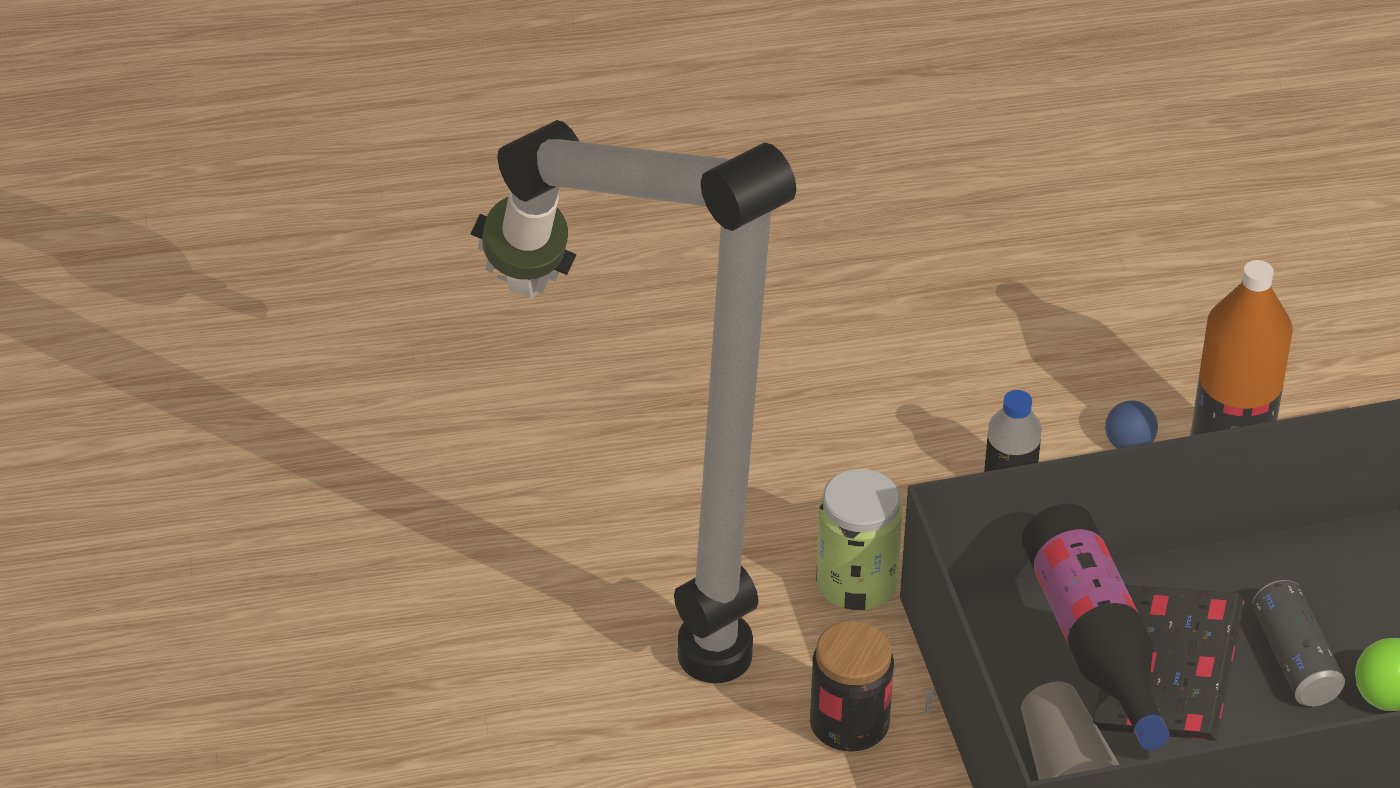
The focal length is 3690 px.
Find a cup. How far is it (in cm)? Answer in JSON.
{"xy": [1063, 732], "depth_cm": 362.6}
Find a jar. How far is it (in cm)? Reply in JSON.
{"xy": [859, 539], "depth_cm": 375.8}
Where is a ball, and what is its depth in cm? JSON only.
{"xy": [1131, 424], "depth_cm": 396.8}
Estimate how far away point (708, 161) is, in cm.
332.6
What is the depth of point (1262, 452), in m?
3.828
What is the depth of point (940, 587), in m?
3.671
